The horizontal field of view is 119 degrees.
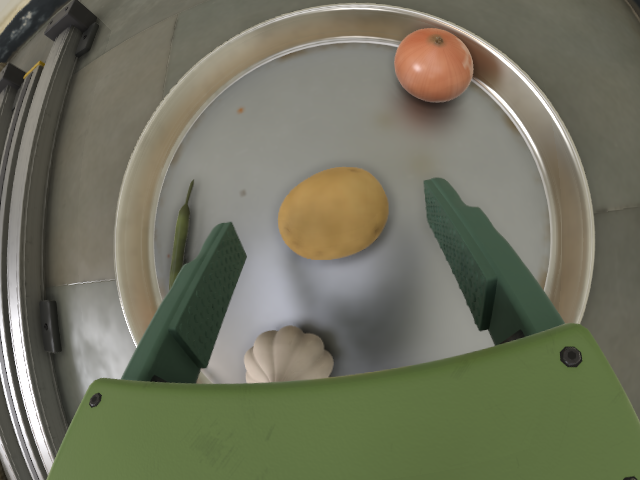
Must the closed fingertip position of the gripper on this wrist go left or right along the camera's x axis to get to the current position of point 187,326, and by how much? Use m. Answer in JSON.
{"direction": "left", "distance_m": 0.049}

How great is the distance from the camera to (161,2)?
0.284m

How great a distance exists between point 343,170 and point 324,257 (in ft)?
0.162

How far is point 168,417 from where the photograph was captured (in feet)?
0.149

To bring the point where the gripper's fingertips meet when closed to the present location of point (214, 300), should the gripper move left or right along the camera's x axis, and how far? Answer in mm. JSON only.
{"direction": "left", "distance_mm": 46}

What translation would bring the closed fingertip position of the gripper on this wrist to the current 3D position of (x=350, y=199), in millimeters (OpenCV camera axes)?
(11, -11, 12)

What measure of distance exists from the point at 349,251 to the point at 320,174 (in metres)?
0.046

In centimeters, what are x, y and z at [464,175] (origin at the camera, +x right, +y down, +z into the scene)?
(9.7, -4.4, 19.0)

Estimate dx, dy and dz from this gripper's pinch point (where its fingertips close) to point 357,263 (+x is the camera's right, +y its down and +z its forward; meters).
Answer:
(0.020, 0.025, 0.051)

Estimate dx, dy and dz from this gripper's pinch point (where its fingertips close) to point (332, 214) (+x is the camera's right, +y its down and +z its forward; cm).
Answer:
(0.2, -0.3, 1.2)

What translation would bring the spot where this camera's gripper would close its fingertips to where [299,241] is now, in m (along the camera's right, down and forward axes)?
(-0.015, 0.011, 0.021)

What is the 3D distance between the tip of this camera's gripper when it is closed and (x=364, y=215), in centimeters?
2.3

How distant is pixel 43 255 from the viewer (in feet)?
0.868

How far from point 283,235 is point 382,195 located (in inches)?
2.35

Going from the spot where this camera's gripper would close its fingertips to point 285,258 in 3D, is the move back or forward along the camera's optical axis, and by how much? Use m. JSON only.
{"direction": "forward", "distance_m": 0.060}

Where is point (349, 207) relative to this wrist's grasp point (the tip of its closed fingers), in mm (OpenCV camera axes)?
(11, -6, 11)

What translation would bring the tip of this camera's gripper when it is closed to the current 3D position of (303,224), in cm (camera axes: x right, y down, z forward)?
(-1.3, 0.2, 1.6)

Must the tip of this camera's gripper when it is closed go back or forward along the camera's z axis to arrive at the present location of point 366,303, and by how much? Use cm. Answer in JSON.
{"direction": "forward", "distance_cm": 4.7}

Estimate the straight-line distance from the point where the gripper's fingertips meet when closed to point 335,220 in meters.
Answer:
0.012

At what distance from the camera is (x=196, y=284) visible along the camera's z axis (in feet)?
0.347
